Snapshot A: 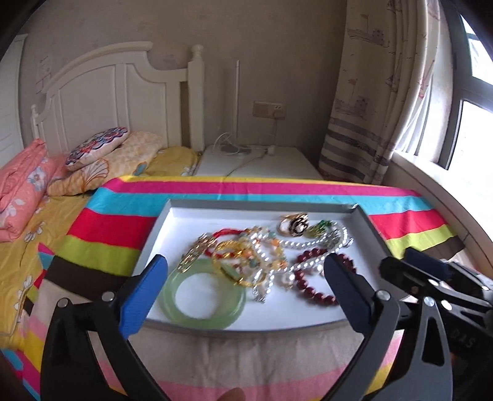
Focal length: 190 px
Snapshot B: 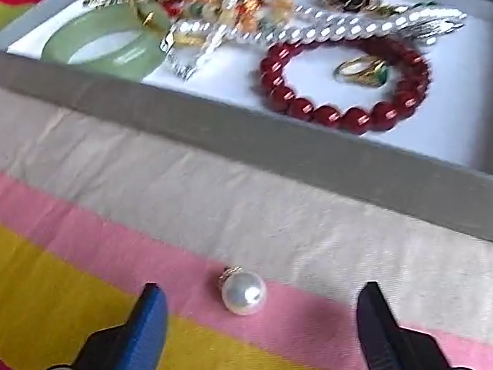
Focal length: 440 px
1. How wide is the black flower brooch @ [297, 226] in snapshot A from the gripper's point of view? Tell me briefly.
About 2.9 centimetres, judging by the image.
